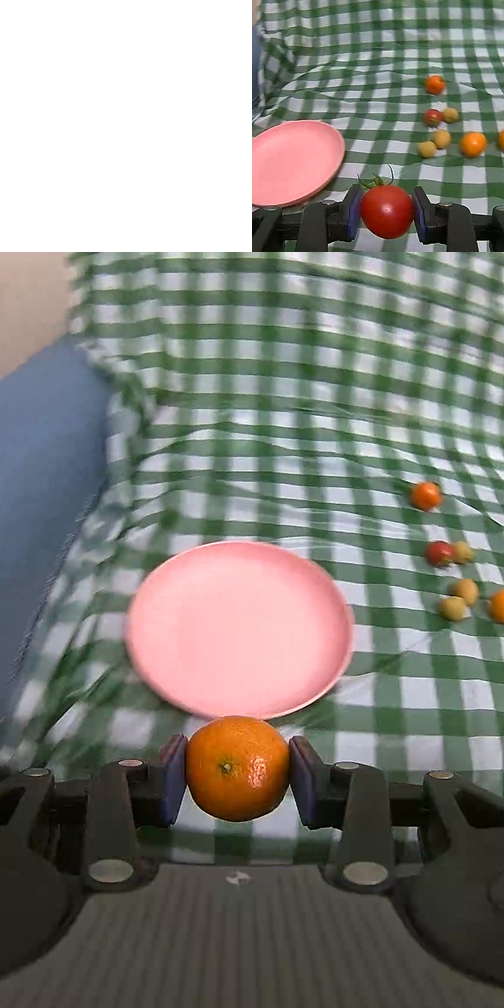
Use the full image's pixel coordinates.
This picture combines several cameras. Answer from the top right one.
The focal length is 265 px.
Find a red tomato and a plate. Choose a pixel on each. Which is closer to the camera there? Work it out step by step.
Red tomato: at (387, 211), depth ~ 11.5 cm
Plate: at (288, 162), depth ~ 41.2 cm
Compare the depths: 11.5 < 41.2
Closer: red tomato
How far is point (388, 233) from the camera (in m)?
0.116
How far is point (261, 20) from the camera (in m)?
0.634
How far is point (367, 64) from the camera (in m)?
0.647
